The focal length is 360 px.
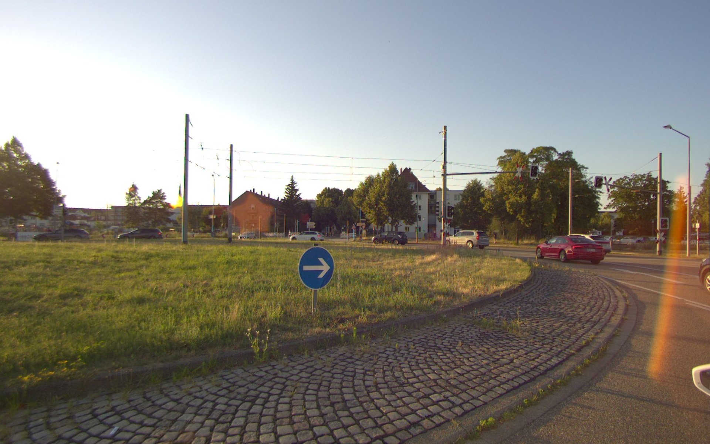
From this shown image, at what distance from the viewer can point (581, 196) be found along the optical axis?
57.1m

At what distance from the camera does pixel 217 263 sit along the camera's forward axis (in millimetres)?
9739

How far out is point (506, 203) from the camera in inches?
1753

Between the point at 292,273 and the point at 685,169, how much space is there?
125ft

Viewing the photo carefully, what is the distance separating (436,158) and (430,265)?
730 inches

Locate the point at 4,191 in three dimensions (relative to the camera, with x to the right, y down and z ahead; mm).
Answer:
(-53320, -4762, 55000)

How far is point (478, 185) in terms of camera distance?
6013 centimetres

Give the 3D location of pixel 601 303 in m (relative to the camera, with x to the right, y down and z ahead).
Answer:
(4.69, 1.47, 7.01)

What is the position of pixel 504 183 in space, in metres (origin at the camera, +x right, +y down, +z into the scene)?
(18.48, -4.99, 45.88)

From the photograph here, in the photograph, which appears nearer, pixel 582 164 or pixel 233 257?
pixel 233 257

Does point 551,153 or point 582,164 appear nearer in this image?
point 551,153

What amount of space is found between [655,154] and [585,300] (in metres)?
33.9

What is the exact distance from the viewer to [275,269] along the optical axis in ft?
28.7

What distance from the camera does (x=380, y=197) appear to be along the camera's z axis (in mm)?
56894

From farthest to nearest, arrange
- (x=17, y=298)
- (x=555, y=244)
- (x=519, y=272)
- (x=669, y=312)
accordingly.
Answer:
(x=555, y=244)
(x=519, y=272)
(x=669, y=312)
(x=17, y=298)

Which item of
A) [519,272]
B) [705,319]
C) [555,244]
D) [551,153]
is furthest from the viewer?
[551,153]

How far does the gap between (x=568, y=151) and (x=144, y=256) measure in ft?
179

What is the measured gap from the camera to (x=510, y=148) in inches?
2071

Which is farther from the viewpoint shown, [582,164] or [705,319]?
[582,164]

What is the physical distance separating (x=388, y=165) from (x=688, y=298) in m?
51.9

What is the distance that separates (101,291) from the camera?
6.09m

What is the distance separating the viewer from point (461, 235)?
36.1 metres

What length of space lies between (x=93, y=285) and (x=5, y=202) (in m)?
68.6
